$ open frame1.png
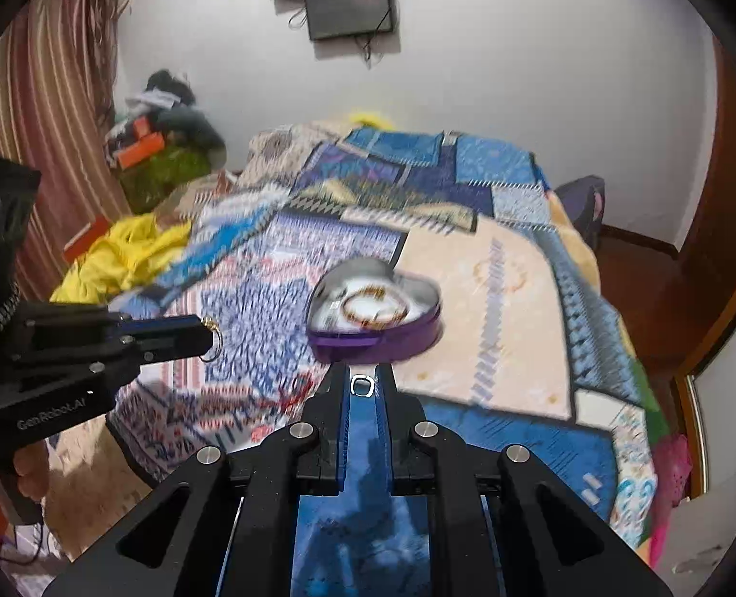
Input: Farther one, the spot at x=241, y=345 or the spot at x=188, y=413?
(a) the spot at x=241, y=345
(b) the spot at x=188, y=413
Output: a
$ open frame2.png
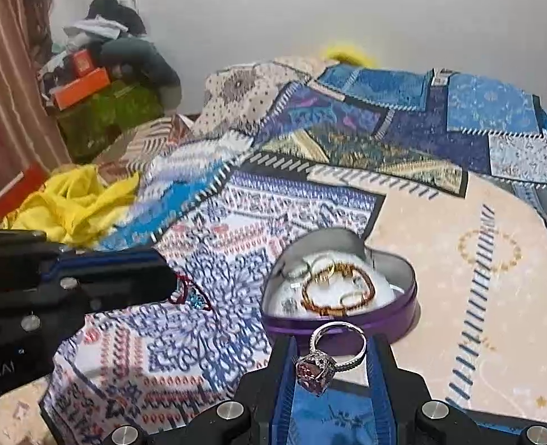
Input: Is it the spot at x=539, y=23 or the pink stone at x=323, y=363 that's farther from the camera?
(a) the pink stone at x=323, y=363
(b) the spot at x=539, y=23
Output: b
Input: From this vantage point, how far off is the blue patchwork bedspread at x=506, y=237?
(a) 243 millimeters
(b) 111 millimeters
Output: a
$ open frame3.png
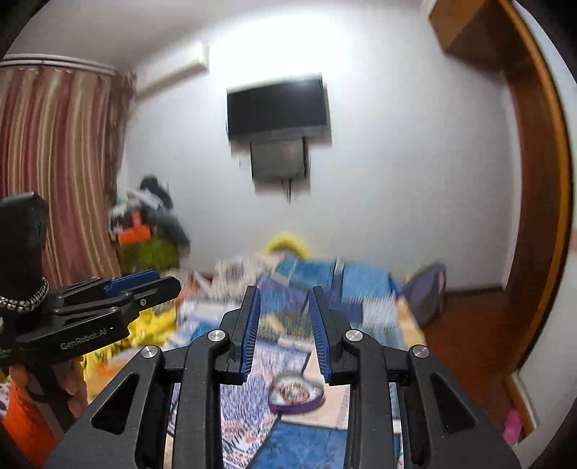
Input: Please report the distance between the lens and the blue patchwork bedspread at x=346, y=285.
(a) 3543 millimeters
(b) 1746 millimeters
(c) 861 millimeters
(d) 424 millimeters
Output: c
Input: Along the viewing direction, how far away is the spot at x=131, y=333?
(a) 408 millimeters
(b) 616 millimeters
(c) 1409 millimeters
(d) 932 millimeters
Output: b
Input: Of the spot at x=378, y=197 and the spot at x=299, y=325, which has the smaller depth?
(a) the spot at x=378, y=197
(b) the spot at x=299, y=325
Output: b
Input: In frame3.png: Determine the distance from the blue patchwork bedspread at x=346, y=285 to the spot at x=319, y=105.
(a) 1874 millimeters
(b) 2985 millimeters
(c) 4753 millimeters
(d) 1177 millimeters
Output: d
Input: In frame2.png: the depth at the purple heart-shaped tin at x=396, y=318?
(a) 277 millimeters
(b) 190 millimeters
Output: b
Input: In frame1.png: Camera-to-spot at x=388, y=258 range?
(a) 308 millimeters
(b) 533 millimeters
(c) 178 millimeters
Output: a
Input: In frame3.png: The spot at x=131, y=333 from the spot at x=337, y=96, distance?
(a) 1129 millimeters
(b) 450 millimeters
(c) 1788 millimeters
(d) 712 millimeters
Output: c
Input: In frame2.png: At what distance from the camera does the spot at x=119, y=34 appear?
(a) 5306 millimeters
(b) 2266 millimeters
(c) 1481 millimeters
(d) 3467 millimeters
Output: c
